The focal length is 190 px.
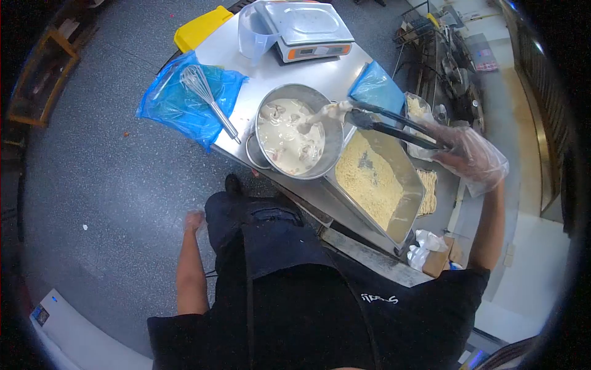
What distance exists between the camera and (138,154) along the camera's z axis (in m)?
0.981

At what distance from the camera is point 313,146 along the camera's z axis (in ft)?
1.891

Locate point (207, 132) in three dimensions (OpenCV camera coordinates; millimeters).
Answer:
(-230, -160, 500)

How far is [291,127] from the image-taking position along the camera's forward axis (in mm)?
541

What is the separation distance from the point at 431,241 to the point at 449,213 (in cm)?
61.1

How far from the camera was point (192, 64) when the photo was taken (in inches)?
17.35

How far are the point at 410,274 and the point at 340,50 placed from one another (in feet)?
3.455

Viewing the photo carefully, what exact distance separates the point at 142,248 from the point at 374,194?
1474mm

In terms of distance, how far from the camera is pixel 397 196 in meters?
0.793

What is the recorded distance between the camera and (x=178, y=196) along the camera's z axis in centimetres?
115.9

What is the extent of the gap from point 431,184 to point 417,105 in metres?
0.451

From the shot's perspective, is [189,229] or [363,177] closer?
[189,229]

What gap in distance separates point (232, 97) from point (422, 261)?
48.28 inches

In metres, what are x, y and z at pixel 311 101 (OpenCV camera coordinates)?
(0.074, -0.259, 0.523)

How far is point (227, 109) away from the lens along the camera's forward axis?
1.716 feet

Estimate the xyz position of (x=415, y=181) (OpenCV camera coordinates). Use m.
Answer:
(0.570, -0.029, 0.701)

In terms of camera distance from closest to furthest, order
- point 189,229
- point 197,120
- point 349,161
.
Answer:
1. point 197,120
2. point 189,229
3. point 349,161

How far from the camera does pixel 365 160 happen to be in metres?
0.731

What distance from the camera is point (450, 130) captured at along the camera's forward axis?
0.193 metres

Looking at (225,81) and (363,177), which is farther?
(363,177)

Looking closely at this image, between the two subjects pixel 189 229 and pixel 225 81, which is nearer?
pixel 225 81

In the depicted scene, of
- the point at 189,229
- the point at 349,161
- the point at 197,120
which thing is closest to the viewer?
the point at 197,120

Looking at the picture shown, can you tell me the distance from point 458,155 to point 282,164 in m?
0.452
